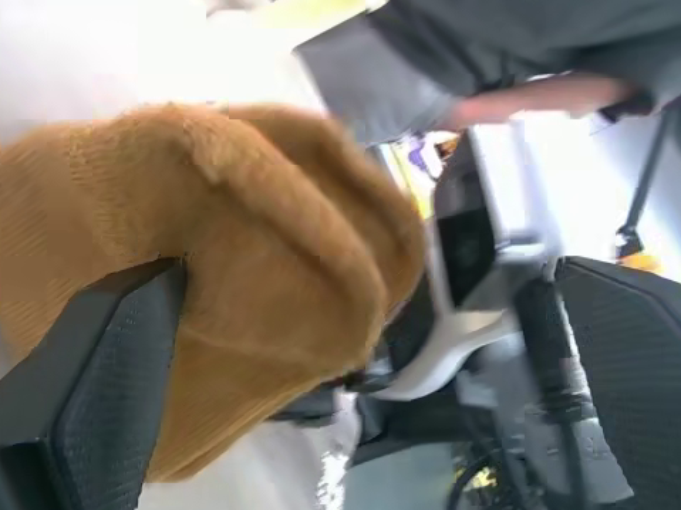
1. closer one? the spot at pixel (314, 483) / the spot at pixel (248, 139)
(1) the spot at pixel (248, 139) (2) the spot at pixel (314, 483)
(1)
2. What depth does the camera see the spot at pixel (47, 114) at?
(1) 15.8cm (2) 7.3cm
(1)
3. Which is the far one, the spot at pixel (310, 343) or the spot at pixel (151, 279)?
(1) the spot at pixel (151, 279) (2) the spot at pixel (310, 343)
(2)
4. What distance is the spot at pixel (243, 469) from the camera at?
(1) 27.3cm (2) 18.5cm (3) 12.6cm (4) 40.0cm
(2)
